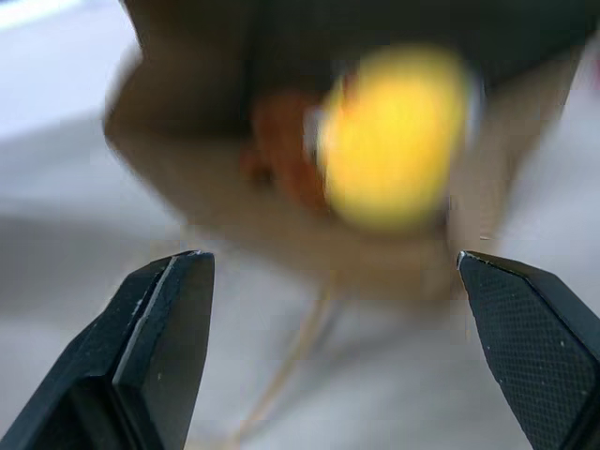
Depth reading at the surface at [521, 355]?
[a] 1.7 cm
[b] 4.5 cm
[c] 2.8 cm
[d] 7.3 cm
d
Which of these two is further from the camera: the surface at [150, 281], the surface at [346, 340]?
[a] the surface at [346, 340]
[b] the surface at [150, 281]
a
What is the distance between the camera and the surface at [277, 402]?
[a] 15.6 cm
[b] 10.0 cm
a
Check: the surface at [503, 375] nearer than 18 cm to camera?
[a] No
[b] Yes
b
